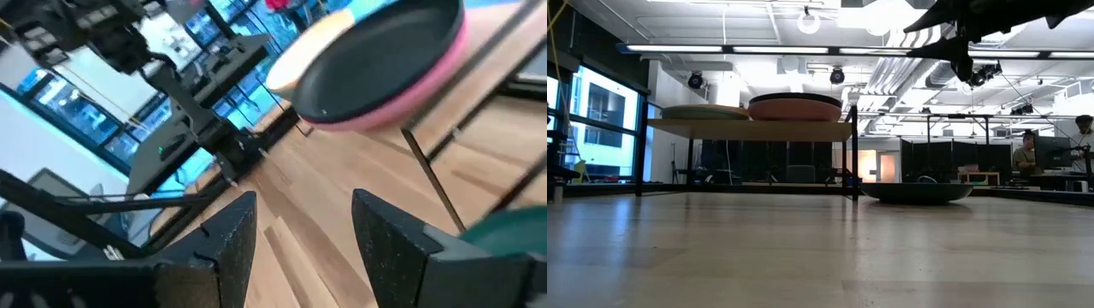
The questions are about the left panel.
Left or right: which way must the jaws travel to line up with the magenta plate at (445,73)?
Right
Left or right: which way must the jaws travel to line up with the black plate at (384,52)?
Right
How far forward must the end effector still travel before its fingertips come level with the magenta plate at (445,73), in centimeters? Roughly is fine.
14 centimeters
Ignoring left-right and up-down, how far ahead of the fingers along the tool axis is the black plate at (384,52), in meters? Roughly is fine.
0.25 meters
